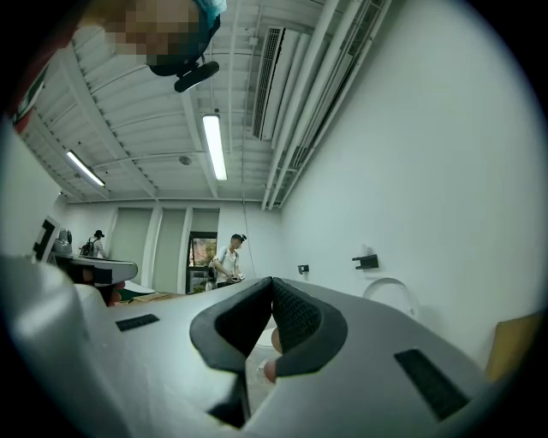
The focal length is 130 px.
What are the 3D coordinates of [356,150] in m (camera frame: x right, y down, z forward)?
(0.697, -0.559, 0.921)

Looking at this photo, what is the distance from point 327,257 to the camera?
4.300ft

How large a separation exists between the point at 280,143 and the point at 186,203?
2598 mm

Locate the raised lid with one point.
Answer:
(390, 294)

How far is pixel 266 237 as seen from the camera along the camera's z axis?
282.2 centimetres

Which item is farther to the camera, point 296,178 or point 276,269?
point 276,269

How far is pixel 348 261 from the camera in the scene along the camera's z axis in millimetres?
1020

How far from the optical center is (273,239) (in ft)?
9.277

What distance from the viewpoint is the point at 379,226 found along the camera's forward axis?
2.441ft

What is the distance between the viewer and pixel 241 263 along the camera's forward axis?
252.1 centimetres

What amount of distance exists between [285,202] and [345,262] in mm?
1906

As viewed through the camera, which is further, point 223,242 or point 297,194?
point 223,242

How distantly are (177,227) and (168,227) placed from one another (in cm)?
26.8

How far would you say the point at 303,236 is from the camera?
1.912 m

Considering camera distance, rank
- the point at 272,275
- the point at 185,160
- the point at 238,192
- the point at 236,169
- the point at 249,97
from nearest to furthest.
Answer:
the point at 249,97 → the point at 185,160 → the point at 236,169 → the point at 272,275 → the point at 238,192

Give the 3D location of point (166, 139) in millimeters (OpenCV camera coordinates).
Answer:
(-1567, -1117, 1381)

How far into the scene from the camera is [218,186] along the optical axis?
2.641 m

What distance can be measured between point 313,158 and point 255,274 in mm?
2338
